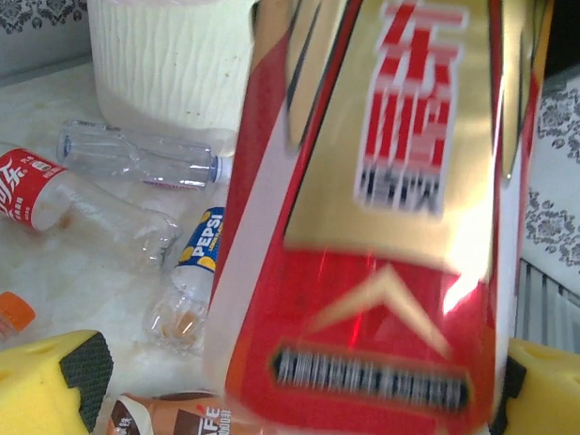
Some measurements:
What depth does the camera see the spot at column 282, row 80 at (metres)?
around 0.069 metres

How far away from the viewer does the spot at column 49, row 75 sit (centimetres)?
around 47.9 centimetres

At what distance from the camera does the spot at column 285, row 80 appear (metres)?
around 0.069 metres

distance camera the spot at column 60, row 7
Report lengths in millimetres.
around 484 millimetres

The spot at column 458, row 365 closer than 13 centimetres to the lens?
yes

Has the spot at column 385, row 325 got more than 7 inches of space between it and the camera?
no

